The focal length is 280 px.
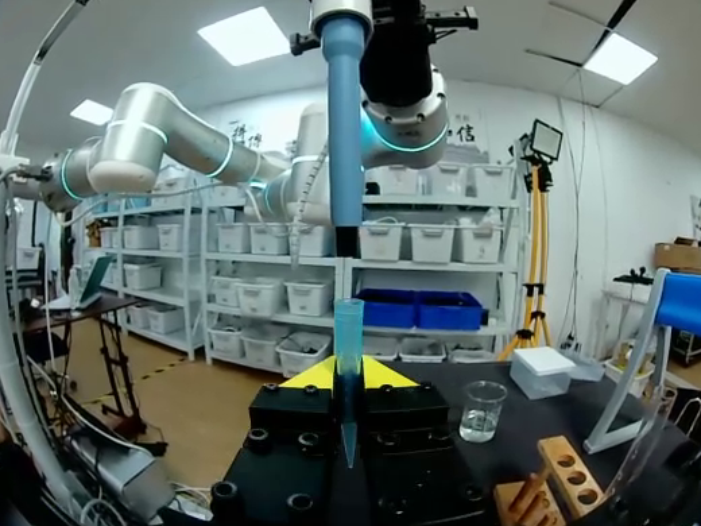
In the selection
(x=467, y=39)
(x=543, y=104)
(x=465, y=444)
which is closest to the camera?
(x=465, y=444)

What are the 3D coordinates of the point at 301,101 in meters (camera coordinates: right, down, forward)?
(-0.484, -1.574, 2.438)

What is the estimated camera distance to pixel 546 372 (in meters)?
0.418

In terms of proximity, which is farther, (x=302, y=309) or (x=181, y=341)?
(x=181, y=341)

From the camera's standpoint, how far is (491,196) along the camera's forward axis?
1.656m

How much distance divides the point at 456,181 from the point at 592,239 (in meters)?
1.607

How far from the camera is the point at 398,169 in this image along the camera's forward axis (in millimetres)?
1739

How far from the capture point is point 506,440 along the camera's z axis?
325mm

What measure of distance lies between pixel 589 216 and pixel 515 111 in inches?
47.36

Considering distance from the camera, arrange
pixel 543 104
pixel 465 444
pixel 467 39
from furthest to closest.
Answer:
pixel 543 104 > pixel 467 39 > pixel 465 444

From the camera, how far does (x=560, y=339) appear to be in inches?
79.14

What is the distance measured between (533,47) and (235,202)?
269.0 centimetres

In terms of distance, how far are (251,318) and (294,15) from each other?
2515mm

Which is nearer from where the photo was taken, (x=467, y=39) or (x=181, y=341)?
(x=467, y=39)

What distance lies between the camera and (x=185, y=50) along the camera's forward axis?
157.9 centimetres

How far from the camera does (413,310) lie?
1.738m

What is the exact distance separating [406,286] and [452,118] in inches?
60.55

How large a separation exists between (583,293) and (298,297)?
250.6 cm

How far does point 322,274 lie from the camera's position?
2.341 meters

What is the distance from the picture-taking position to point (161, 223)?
2751 mm

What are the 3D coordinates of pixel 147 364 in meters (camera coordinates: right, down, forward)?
(-1.733, 0.885, 1.865)

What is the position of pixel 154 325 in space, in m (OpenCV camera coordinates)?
(-1.979, 0.647, 2.329)
